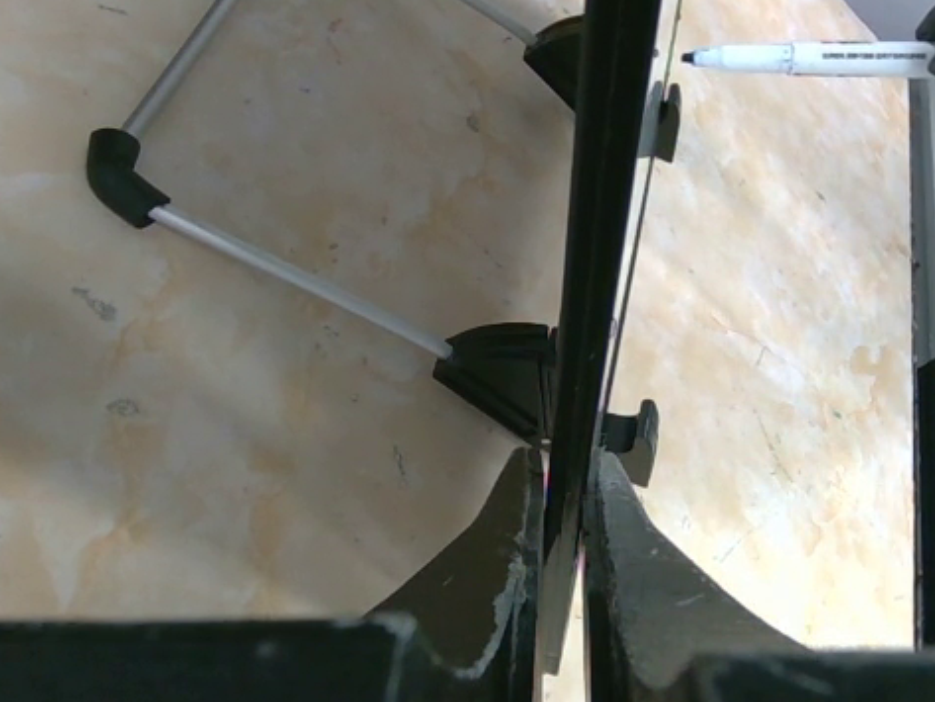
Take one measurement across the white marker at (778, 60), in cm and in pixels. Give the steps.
Real span ≈ 7.3 cm
Edges: (682, 60), (930, 60)
Apparent span = 930 - 682 = 248 px
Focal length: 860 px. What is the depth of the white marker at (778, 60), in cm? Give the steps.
Distance = focal length * real span / apparent span = 860 * 7.3 / 248 = 25.3 cm
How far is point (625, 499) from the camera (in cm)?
12.1
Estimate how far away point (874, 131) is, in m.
0.589
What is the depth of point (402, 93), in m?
0.293
